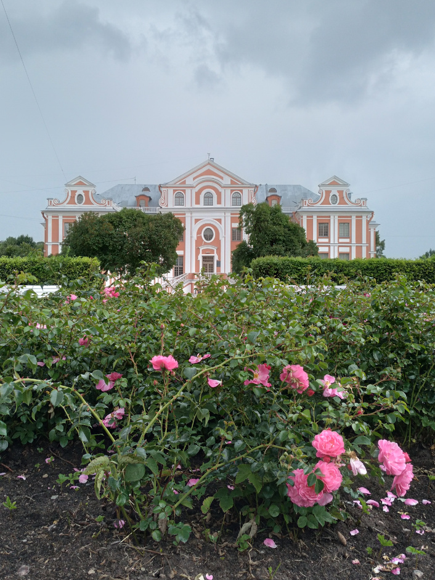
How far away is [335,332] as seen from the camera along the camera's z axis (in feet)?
8.35

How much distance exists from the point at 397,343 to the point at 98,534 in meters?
1.91

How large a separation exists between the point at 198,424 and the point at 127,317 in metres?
0.70

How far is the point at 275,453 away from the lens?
187 centimetres

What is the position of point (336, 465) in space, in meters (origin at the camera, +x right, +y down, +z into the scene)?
(0.44, 0.64, 1.74)

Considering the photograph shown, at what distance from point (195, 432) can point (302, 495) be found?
705 mm

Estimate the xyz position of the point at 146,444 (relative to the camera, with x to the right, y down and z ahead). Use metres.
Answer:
(-0.28, 0.60, 1.85)

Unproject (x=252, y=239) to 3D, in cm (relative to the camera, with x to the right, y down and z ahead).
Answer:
(200, -292, 2668)

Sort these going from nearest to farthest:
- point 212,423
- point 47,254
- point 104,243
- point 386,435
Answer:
point 212,423 < point 386,435 < point 104,243 < point 47,254

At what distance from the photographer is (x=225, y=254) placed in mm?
41823

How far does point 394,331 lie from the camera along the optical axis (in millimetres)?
2775

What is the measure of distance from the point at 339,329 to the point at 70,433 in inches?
59.5

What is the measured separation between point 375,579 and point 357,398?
104 cm

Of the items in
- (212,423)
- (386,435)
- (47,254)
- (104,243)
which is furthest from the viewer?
(47,254)

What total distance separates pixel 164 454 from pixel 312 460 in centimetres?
64

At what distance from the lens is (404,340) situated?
2779 mm

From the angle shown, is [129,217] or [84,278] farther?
[129,217]

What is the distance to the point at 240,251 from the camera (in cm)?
2862

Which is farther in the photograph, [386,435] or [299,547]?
[386,435]

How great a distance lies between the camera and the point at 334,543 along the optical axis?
197 centimetres

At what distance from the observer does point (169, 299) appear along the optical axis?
2921 mm

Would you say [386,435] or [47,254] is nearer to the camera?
[386,435]

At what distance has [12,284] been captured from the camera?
3.30m
